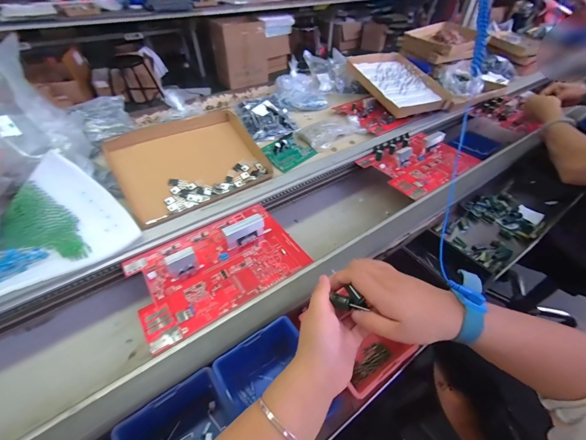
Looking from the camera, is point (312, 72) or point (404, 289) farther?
point (312, 72)

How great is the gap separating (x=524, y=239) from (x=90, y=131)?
104.7cm

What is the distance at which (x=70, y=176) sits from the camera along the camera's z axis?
0.50 meters

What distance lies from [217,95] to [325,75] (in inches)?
16.64

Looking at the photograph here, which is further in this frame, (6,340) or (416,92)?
(416,92)

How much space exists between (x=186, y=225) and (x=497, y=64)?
1605 mm

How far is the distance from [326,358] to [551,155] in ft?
2.65

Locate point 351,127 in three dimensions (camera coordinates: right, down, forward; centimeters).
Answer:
(18.4, -29.3, 86.2)

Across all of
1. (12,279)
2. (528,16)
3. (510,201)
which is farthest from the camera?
(528,16)

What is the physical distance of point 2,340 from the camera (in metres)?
0.50

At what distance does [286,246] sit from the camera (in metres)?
0.52

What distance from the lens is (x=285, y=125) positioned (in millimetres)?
832

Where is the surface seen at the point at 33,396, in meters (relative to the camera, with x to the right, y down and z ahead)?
(-0.435, 0.295, 0.456)

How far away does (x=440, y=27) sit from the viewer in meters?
1.27

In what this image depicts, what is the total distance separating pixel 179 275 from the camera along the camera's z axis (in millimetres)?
468

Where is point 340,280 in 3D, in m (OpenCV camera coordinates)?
(0.054, 0.069, 0.309)

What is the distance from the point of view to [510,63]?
1.28 m

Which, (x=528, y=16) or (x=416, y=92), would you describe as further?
(x=528, y=16)

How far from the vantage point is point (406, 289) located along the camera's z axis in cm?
29.3

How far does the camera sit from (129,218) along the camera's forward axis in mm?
516

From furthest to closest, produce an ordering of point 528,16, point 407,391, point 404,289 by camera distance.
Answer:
point 528,16, point 407,391, point 404,289

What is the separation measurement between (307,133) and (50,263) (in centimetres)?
64.8

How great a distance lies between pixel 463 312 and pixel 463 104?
3.039 feet
